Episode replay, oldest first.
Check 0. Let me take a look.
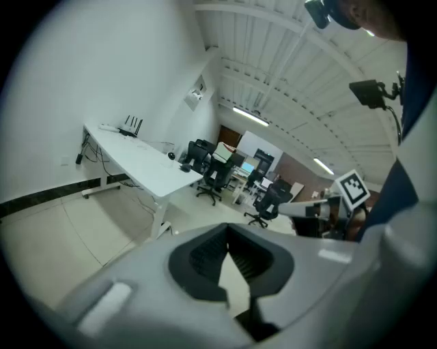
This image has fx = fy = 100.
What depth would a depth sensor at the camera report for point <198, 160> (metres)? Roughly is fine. about 2.3 m
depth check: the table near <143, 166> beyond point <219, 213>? no
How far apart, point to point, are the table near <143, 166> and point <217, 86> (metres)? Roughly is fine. about 2.7 m
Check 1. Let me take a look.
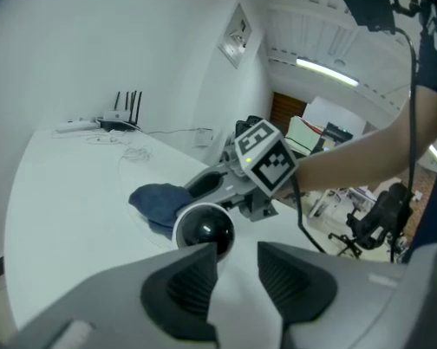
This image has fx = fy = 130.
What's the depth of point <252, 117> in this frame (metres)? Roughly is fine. about 1.6 m
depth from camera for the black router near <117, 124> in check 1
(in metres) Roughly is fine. about 0.6 m
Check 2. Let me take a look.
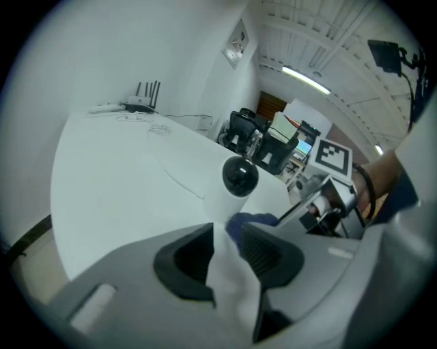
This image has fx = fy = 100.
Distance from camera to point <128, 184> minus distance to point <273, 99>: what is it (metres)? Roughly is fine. about -3.3 m
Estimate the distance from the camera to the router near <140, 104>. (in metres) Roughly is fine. about 0.5 m
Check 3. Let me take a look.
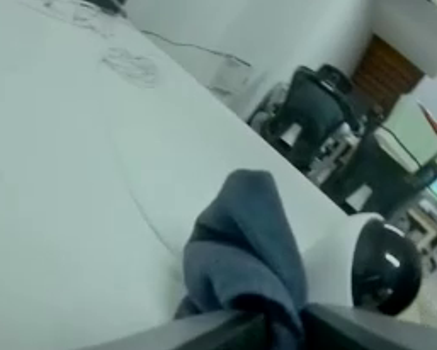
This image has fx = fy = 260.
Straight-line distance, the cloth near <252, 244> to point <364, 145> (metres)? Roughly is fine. about 1.5 m
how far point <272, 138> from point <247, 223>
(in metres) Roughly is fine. about 1.7 m
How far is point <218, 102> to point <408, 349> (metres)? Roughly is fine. about 0.5 m
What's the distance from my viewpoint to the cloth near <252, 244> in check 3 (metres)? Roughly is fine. about 0.1 m
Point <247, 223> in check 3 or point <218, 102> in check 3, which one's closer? point <247, 223> in check 3
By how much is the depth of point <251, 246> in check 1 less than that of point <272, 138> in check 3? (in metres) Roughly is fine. 1.6 m
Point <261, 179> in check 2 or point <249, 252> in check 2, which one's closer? point <249, 252> in check 2
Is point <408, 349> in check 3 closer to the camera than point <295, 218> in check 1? yes
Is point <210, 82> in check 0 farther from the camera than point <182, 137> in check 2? yes
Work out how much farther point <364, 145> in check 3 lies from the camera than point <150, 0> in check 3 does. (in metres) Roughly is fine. about 0.5 m
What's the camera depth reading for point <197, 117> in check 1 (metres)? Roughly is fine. about 1.2 m
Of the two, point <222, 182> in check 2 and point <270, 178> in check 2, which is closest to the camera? point <222, 182> in check 2
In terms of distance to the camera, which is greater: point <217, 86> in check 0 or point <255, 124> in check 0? point <255, 124> in check 0
